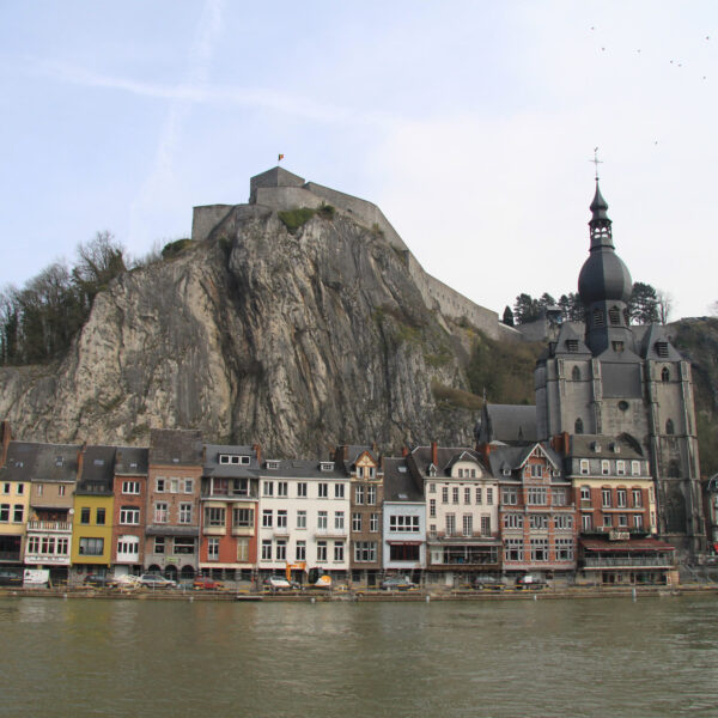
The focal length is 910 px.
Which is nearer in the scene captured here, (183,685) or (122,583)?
(183,685)

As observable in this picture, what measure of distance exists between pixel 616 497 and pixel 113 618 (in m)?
40.1

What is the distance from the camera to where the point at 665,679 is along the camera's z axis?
28.9m

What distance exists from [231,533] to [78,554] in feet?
31.4

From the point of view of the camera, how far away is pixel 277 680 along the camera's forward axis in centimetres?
2738

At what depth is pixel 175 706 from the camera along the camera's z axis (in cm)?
2400

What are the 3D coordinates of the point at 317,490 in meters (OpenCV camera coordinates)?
(-2.79, 8.86, 61.81)

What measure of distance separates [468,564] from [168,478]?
68.8 ft

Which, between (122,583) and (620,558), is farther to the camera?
(620,558)

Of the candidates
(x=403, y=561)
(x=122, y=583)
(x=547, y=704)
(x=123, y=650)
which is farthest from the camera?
(x=403, y=561)

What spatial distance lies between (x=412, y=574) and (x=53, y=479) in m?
24.3

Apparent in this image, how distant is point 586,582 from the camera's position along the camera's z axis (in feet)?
207

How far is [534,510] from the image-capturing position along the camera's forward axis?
64.9 meters

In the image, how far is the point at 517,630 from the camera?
39656 millimetres

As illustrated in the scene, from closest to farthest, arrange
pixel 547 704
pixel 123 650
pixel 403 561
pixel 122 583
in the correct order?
1. pixel 547 704
2. pixel 123 650
3. pixel 122 583
4. pixel 403 561

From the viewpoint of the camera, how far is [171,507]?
193ft

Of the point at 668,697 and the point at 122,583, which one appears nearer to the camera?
the point at 668,697

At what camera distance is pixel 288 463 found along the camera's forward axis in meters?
63.3

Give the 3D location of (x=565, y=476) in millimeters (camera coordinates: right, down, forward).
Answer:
(15164, 8659, 67188)

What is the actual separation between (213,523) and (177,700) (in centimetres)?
3492

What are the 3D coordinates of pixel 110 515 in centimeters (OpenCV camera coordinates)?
(-1578, 992, 5812)

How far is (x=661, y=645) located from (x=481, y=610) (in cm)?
1386

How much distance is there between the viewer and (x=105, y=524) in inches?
2283
